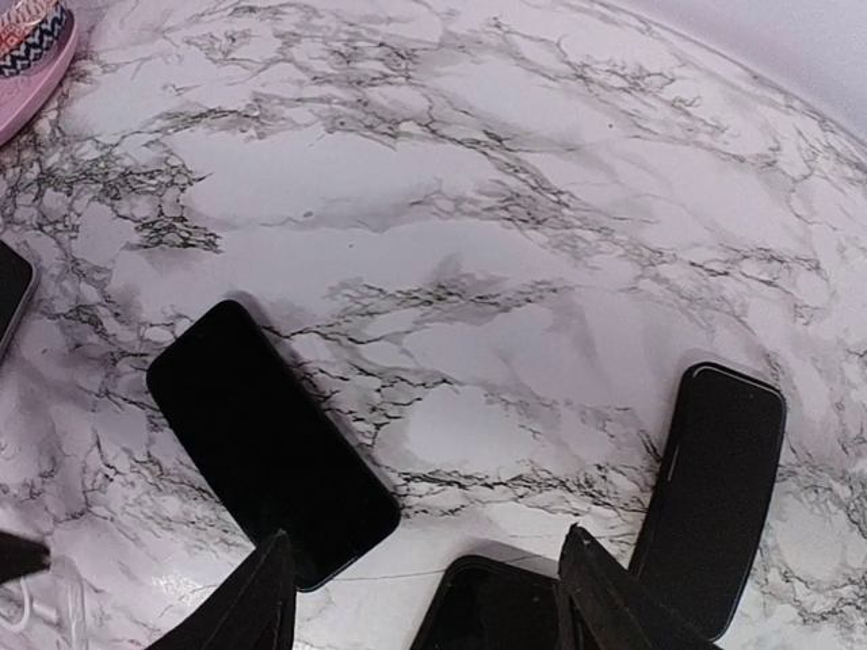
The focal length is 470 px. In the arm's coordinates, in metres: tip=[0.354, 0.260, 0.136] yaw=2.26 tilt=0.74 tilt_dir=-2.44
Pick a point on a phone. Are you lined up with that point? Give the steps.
Phone: pixel (278, 463)
Spot straight below the gripper: (427, 503)
Offset right in the image: about -0.072 m
Offset up in the image: about 0.018 m
Image right, in the arm's axes = (cos(yaw), sin(yaw)) = (cos(2.26), sin(2.26)) = (-0.636, 0.772)
Image up, in the arm's axes = (-sin(yaw), cos(yaw)) = (-0.772, -0.636)
Move = offset right * image right + offset up * image up = -0.072 * (-0.636, 0.772) + 0.018 * (-0.772, -0.636) = (0.032, -0.067) m
New position = tip + move = (0.354, 0.260) + (0.032, -0.067) = (0.386, 0.193) m
Length of the move = sqrt(0.032^2 + (-0.067)^2) = 0.074 m
Lined up (within 0.02 m)? 0.074 >= 0.02, so no
